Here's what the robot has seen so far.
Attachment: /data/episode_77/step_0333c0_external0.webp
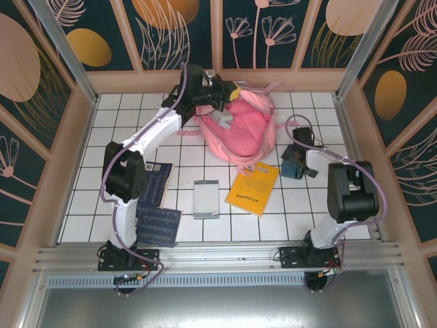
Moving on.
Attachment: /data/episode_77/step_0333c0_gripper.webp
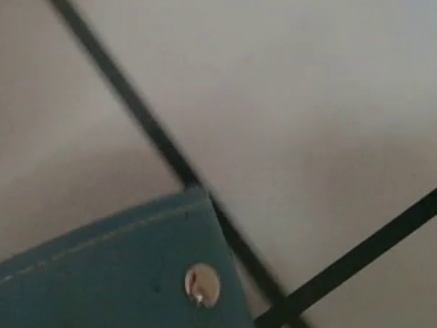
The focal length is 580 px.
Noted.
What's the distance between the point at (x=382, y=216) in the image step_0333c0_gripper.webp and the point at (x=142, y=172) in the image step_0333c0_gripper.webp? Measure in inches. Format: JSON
{"answer_in": 1.8}
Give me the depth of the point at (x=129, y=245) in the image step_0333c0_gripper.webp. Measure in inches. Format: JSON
{"answer_in": 3.7}
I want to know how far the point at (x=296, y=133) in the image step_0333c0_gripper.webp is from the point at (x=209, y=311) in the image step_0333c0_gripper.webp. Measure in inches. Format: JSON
{"answer_in": 1.5}
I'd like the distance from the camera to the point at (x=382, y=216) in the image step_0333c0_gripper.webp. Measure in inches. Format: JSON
{"answer_in": 4.3}
